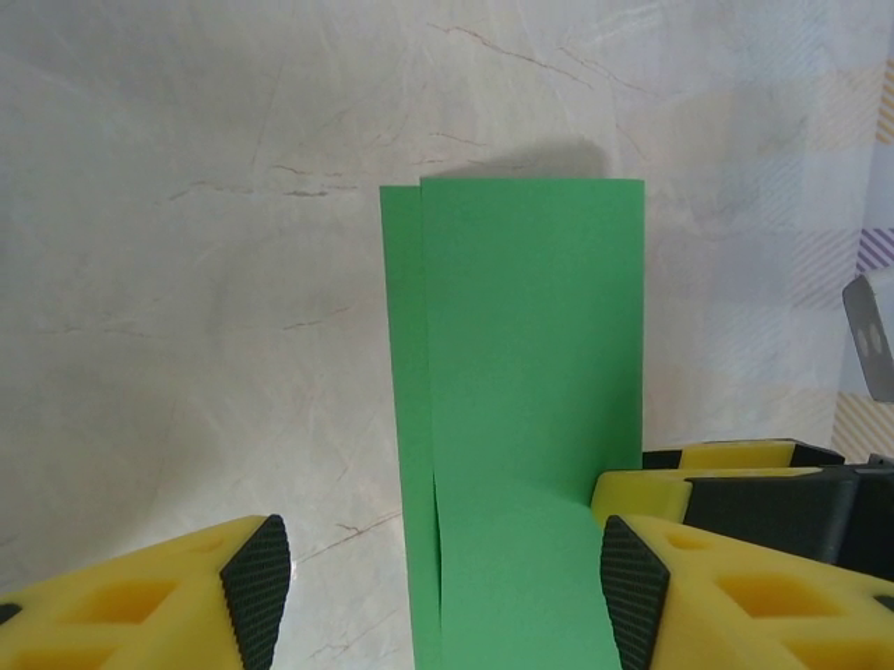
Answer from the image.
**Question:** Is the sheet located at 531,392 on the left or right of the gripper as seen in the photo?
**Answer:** right

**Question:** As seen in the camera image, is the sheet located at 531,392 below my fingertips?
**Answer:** no

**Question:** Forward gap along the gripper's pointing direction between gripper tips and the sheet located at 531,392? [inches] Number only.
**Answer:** 2.9

